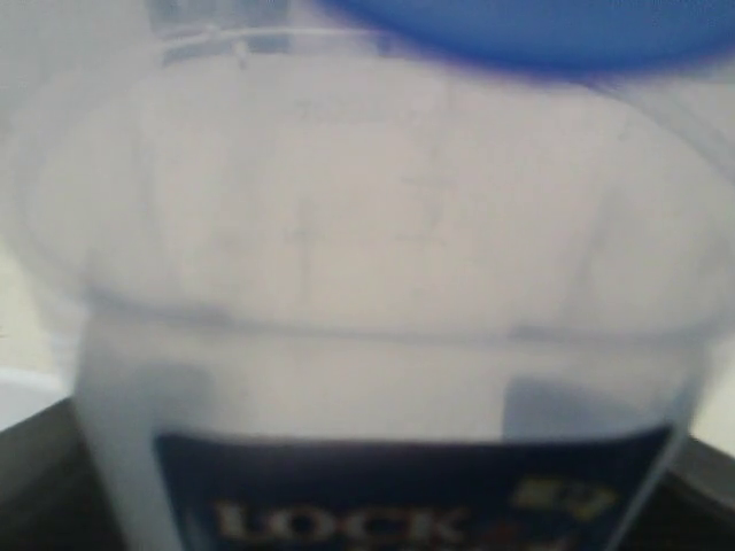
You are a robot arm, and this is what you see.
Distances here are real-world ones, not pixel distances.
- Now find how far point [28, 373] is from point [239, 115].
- About 0.130 m
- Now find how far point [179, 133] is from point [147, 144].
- About 0.014 m
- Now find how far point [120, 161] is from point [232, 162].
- About 0.045 m
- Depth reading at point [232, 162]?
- About 0.243 m
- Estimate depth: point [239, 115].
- About 0.250 m
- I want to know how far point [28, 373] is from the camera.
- About 0.201 m
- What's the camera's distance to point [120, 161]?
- About 0.236 m
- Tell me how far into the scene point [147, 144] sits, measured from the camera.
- About 0.239 m
